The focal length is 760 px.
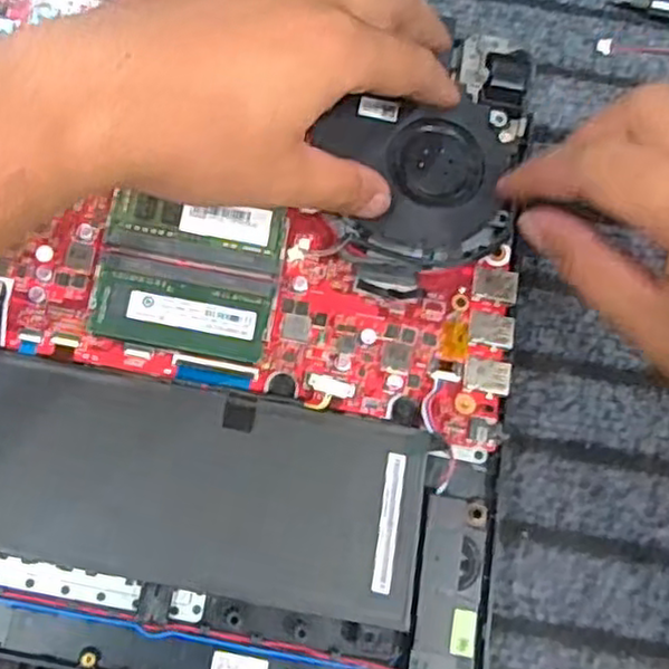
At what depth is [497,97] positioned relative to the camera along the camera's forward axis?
34.6 cm

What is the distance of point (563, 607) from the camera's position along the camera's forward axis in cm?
32.0

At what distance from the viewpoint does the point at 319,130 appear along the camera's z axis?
322 millimetres

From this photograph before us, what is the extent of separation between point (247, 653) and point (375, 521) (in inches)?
2.68

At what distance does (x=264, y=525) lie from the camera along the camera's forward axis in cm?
28.2

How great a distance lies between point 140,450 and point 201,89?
0.133 metres

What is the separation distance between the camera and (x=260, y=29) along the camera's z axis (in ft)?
0.731

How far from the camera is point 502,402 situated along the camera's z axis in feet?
1.034

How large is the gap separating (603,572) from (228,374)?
6.62 inches

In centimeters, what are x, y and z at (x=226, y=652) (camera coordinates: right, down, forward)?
(-4.2, 11.7, 27.9)

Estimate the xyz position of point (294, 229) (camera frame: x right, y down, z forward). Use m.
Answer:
(-0.019, -0.044, 0.314)

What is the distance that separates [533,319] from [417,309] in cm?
5.9

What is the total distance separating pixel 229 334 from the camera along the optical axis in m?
0.295

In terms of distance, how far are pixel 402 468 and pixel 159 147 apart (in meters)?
0.152

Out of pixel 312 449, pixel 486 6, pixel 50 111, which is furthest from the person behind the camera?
pixel 486 6

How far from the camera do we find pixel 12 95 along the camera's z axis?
0.191m

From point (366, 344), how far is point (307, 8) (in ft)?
0.428

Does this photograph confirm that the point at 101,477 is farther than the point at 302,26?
Yes

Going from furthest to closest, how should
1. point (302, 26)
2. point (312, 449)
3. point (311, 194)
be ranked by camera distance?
point (312, 449), point (311, 194), point (302, 26)

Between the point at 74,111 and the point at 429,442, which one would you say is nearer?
the point at 74,111

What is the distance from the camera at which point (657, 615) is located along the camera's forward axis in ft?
1.072

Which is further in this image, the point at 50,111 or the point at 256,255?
the point at 256,255

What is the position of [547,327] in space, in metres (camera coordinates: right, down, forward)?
(0.087, -0.004, 0.346)
